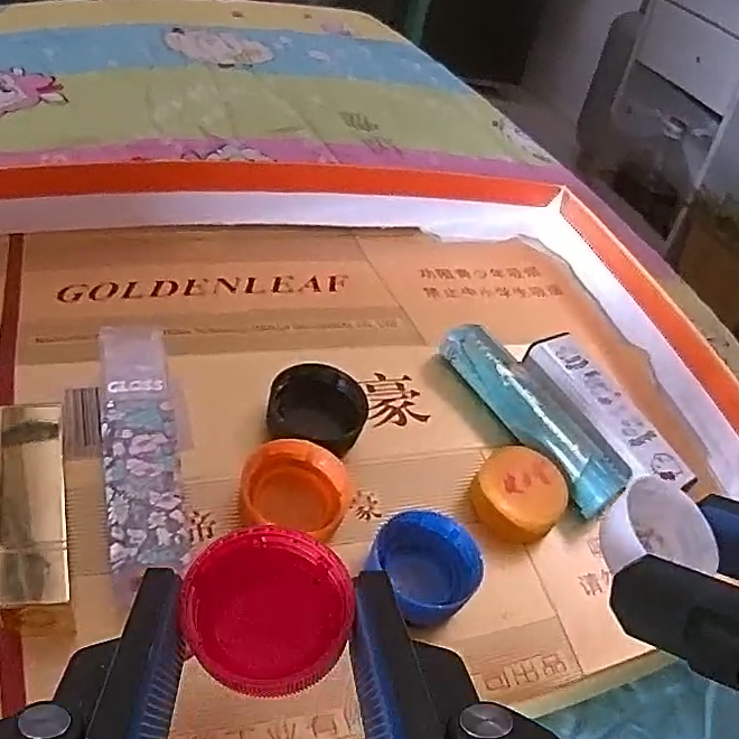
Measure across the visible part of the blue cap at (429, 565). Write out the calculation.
Physical size ≈ 3.1 cm
Endpoints: (393, 516), (460, 607)
Apparent size = √((460 - 393)² + (607 - 516)²) = 113 px
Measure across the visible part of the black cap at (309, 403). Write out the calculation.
Physical size ≈ 3.0 cm
Endpoints: (270, 393), (365, 419)
Apparent size = √((365 - 270)² + (419 - 393)²) = 98 px
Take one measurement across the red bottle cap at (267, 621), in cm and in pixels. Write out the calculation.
Physical size ≈ 3.1 cm
Endpoints: (267, 526), (267, 697)
Apparent size = 697 - 526 = 171 px
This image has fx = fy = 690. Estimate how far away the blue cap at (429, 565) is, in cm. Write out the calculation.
Depth = focal length · physical size / apparent size = 690 · 3.1 / 113 = 18.9 cm
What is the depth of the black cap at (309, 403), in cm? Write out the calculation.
Depth = focal length · physical size / apparent size = 690 · 3.0 / 98 = 21.1 cm
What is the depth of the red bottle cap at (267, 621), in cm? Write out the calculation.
Depth = focal length · physical size / apparent size = 690 · 3.1 / 171 = 12.5 cm
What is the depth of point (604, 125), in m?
1.511
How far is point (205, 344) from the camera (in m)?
0.235
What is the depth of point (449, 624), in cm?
17.8
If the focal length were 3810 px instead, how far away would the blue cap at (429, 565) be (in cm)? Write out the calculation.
Depth = focal length · physical size / apparent size = 3810 · 3.1 / 113 = 104.5 cm
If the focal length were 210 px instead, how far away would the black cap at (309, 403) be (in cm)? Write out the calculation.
Depth = focal length · physical size / apparent size = 210 · 3.0 / 98 = 6.4 cm
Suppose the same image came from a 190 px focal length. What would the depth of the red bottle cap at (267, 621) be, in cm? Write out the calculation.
Depth = focal length · physical size / apparent size = 190 · 3.1 / 171 = 3.4 cm
